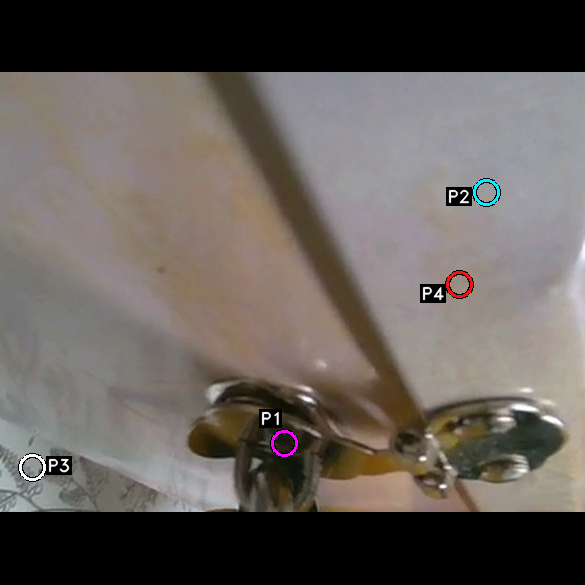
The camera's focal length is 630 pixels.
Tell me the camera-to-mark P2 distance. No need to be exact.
5 centimetres
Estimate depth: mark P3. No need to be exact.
15 centimetres
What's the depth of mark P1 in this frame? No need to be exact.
7 centimetres
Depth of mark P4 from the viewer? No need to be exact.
6 centimetres
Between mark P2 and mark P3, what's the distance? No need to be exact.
14 centimetres
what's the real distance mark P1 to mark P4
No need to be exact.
3 centimetres
